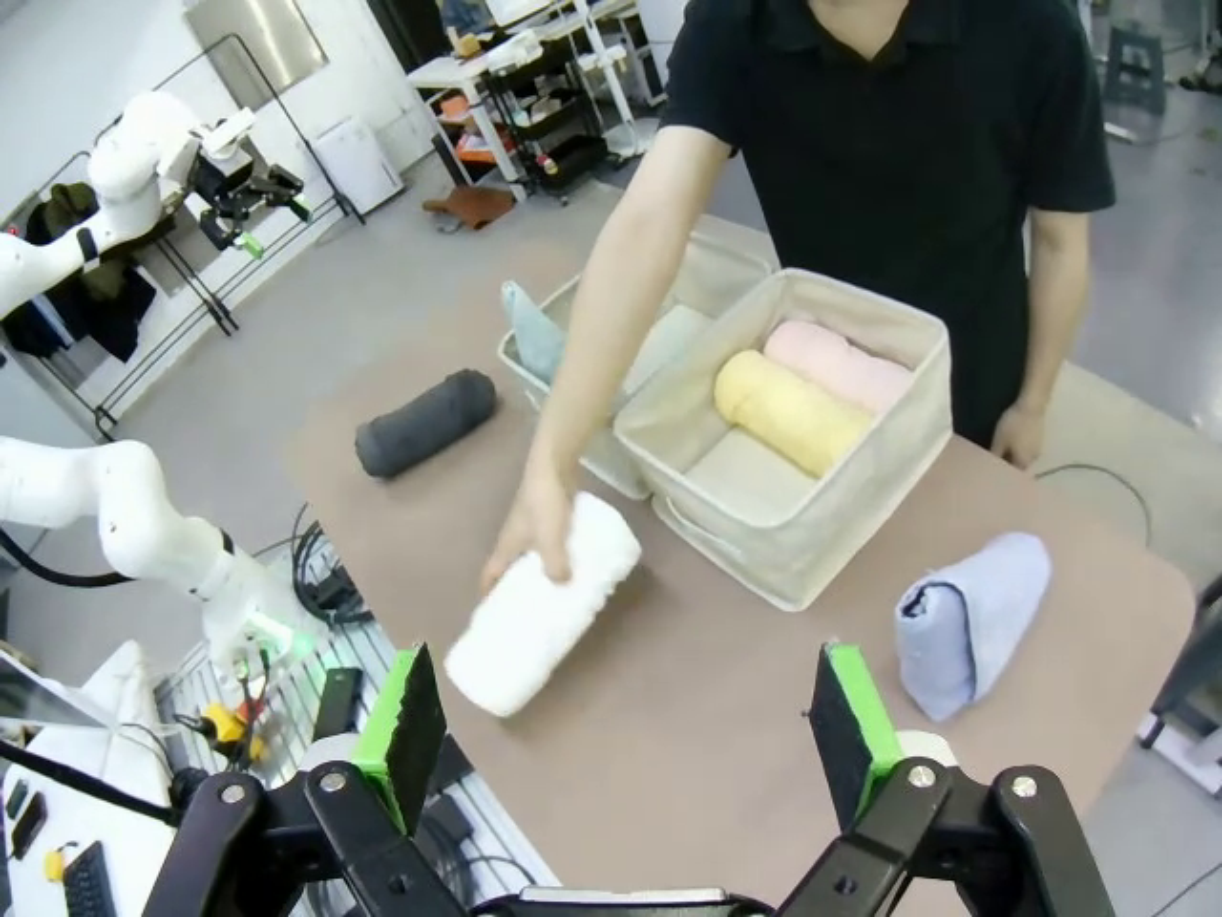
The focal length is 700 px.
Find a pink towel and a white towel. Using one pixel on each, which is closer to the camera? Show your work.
Pink towel: at (821, 354), depth ≈ 70.8 cm
White towel: at (531, 619), depth ≈ 61.4 cm
Comparison: 61.4 < 70.8
Closer: white towel
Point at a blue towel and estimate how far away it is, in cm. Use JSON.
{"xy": [961, 621], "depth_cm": 43.4}
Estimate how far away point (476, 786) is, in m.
0.782
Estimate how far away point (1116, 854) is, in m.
0.985
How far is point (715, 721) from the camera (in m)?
0.601
